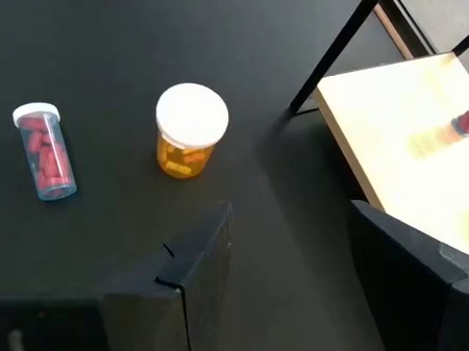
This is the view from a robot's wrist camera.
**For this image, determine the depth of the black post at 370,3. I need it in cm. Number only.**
21.3

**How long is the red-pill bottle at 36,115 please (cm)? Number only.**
6.6

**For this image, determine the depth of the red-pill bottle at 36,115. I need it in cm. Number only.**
22.3

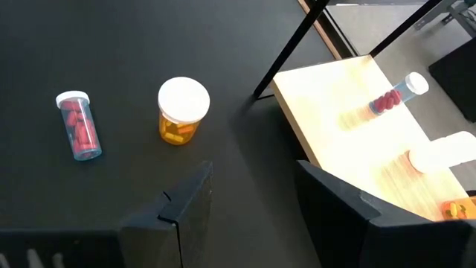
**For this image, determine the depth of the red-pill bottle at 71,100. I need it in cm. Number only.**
22.3

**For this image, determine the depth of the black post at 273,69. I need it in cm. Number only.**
27.5

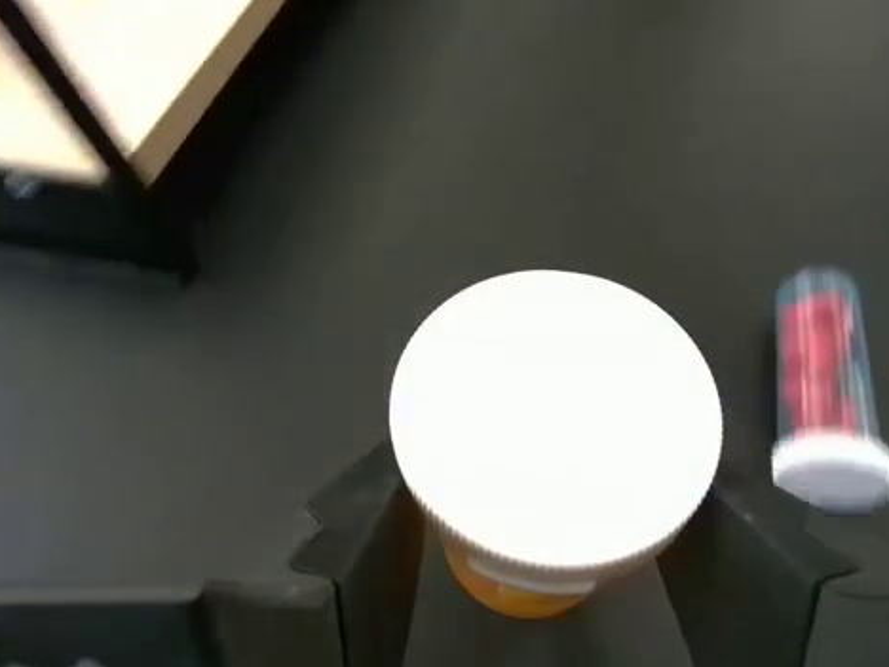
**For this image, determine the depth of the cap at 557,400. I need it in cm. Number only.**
8.3

